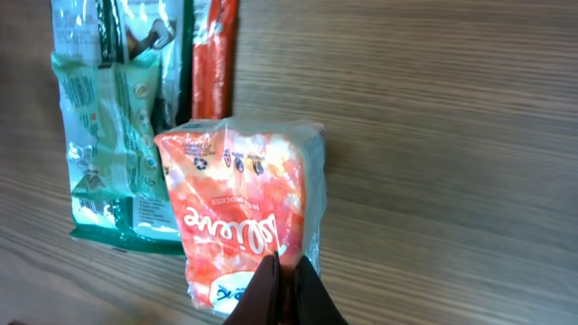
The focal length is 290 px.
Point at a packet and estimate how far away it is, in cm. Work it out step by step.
Pixel: (209, 81)
Edges: (194, 59), (232, 59)
Size in the image = 232 − 194 = 38 px
True size ≈ 3.0 cm
Distance = focal length × true size / size in the image = 290 × 3.0 / 38 = 22.9 cm
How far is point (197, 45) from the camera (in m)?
0.220
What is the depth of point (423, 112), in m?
0.199
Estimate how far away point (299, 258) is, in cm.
8.8
